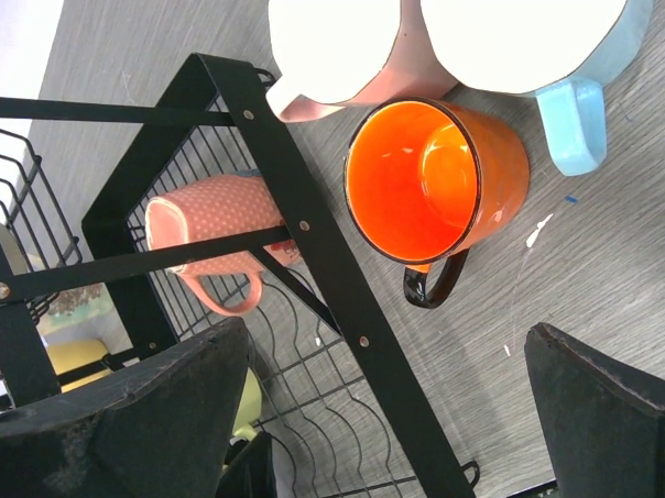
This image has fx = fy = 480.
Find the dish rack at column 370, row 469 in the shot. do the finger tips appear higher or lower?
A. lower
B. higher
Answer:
B
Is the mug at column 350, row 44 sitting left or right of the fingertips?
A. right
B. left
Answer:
B
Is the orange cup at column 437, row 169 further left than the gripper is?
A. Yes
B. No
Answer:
B
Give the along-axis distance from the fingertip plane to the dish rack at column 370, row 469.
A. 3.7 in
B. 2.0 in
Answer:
B
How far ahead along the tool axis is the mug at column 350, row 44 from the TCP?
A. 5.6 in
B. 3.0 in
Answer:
A
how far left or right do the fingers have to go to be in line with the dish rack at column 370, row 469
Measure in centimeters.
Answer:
1.9 cm left
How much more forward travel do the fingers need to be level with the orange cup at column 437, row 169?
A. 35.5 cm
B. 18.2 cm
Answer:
B
